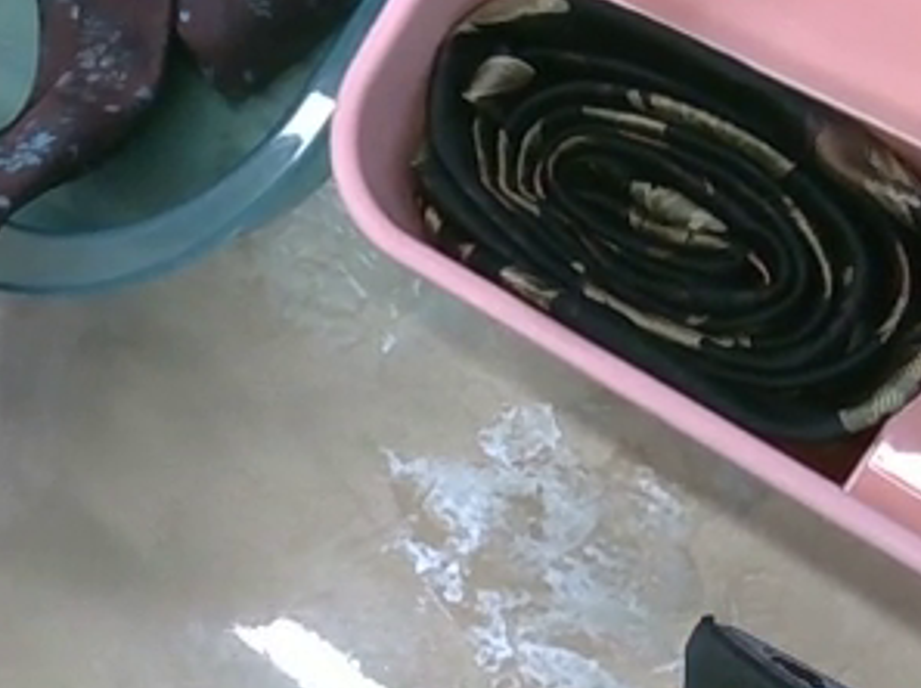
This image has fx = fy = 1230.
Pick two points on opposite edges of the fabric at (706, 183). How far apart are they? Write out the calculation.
Real size ≈ 5.7 cm
Edge pixels: (615, 350), (764, 79)
Size in pixels = √((764 − 615)² + (350 − 79)²) = 309 px
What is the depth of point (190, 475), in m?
0.335
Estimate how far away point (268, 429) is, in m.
0.328
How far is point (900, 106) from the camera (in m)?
0.274
